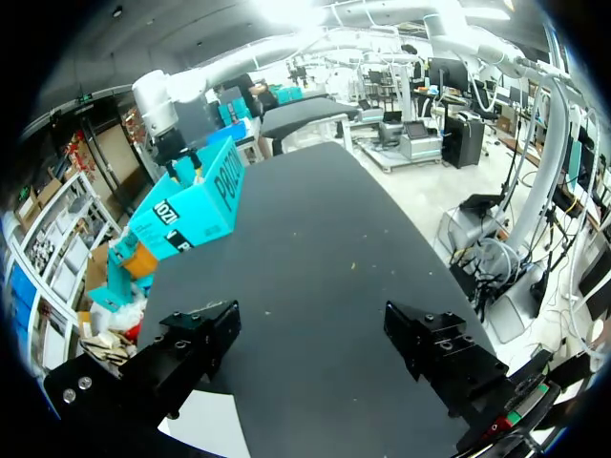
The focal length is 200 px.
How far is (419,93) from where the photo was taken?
166.2cm

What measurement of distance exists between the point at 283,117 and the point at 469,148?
1.922 meters

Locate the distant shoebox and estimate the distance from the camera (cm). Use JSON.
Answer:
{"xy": [191, 205], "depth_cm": 40.3}

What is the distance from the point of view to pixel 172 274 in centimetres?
43.2

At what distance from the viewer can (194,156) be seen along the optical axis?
1.638 ft

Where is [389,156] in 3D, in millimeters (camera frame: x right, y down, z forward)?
(818, -816, 1904)

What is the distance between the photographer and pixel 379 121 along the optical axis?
281.7 centimetres

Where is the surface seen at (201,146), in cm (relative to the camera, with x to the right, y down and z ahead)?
(-86.2, -69.5, 131.4)

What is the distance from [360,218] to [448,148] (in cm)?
208.9

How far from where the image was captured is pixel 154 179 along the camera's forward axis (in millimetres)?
2906

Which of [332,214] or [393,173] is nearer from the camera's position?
[332,214]

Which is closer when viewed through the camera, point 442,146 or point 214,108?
point 214,108

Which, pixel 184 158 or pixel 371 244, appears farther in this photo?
pixel 184 158

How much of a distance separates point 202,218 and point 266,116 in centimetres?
166.7

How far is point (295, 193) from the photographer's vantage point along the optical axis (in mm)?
544

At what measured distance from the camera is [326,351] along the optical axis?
0.252 m

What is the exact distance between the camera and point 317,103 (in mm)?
1663

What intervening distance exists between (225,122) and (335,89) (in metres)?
3.147
